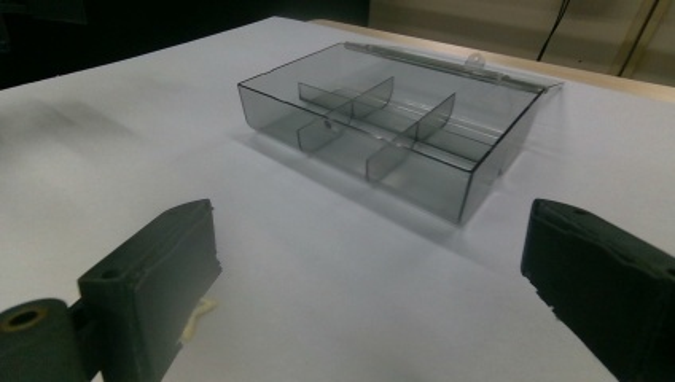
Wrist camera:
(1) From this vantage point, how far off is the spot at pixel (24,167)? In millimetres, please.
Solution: Depth: 257 millimetres.
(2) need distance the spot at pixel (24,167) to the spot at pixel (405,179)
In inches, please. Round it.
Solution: Straight line: 11 inches.
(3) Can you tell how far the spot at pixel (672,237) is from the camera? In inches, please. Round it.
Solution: Estimated at 7 inches.
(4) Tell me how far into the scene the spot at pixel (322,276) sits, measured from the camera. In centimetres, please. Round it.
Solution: Roughly 17 centimetres from the viewpoint.
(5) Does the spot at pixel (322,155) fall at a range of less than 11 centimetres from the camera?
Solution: No.
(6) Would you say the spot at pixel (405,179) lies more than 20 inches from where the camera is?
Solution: No.
